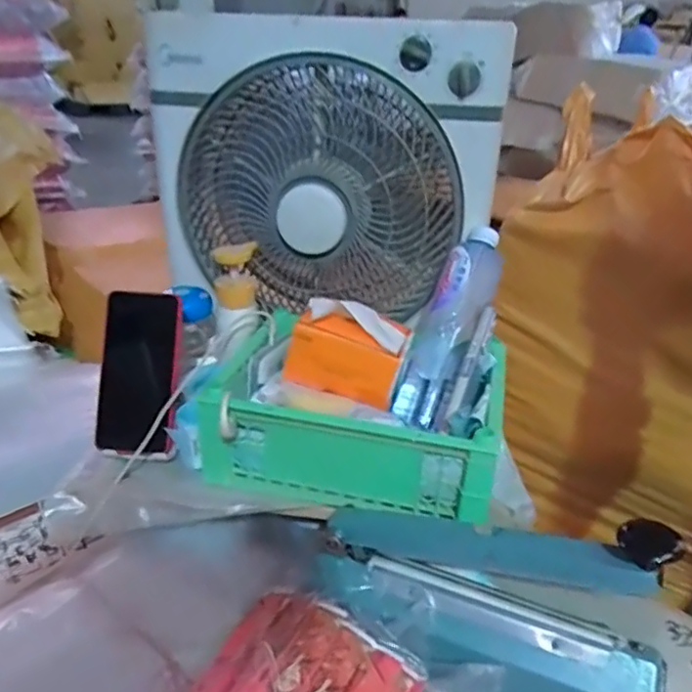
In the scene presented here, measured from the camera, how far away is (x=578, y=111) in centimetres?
92.2

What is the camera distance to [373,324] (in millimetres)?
655

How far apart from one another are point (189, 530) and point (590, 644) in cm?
41.1

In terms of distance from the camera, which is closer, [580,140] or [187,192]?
[187,192]

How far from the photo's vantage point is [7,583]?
584 mm

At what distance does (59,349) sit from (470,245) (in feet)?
4.51

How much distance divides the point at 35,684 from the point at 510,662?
0.40 metres

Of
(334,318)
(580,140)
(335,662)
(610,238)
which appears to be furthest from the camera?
(580,140)

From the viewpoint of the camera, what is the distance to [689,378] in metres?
0.82

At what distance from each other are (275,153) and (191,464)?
34.6cm

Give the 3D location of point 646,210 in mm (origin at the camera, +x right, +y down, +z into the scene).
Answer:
(390, -176, 790)

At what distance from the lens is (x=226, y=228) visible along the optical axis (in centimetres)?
76.3

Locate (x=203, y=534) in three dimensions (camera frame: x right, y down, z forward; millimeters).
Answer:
(-158, 209, 675)

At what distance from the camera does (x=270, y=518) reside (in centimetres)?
69.0

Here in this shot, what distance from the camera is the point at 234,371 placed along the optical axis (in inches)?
25.07

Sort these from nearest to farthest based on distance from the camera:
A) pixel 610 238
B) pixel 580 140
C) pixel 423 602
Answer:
pixel 423 602 < pixel 610 238 < pixel 580 140

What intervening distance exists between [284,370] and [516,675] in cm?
35.4

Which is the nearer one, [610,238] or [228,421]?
[228,421]

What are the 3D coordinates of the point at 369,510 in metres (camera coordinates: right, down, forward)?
(0.022, 0.153, 0.565)

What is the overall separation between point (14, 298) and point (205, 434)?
1.18 meters

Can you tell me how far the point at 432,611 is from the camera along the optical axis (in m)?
0.52

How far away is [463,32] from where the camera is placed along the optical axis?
1.921 ft

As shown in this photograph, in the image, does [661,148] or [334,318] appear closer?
[334,318]
